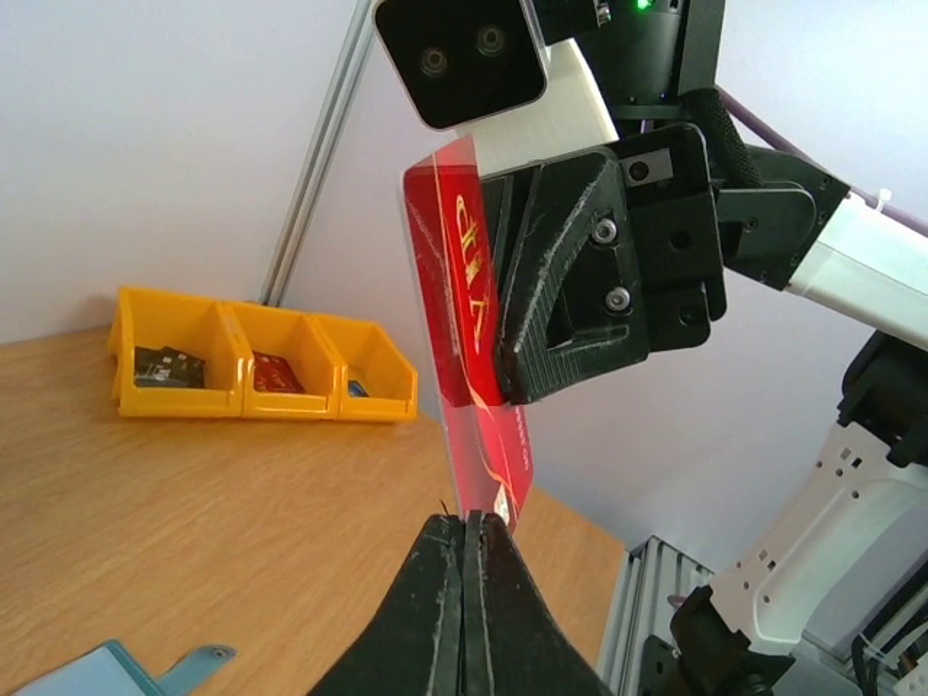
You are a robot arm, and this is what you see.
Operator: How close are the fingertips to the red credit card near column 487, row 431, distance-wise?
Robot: 2.4 centimetres
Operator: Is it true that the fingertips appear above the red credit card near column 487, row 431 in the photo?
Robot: no
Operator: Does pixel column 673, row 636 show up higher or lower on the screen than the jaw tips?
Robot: lower
